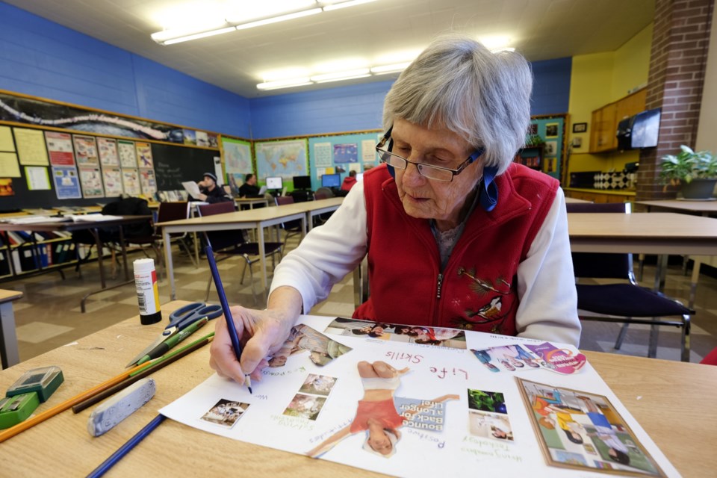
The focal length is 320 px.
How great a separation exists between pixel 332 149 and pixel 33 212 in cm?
523

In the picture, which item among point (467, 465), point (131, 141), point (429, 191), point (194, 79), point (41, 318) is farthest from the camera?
point (194, 79)

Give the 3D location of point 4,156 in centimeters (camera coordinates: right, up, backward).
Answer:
(-395, 92, -358)

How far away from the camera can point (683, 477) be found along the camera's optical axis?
31cm

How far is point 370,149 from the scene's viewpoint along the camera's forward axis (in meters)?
7.18

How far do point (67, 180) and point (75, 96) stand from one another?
3.76 feet

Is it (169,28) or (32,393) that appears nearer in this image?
(32,393)

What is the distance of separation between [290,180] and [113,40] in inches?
161

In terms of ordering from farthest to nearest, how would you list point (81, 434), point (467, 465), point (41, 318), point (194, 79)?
point (194, 79) → point (41, 318) → point (81, 434) → point (467, 465)

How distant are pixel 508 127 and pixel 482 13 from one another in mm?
4744

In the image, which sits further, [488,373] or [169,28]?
[169,28]

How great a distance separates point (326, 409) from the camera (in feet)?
1.36

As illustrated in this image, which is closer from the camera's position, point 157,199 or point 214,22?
point 214,22

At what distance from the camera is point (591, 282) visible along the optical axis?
2.88 metres

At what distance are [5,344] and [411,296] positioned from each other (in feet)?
4.21

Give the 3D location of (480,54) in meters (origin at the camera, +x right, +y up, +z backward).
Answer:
(0.25, 0.38, -0.65)

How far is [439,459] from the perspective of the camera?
331 millimetres

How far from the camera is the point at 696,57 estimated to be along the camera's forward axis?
10.4ft

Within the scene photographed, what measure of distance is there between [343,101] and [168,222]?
5.82 m

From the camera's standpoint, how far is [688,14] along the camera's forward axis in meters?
3.15

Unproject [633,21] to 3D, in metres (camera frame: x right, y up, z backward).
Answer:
(3.94, 3.11, -4.58)

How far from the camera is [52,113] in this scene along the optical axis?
401cm

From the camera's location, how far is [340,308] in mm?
2553
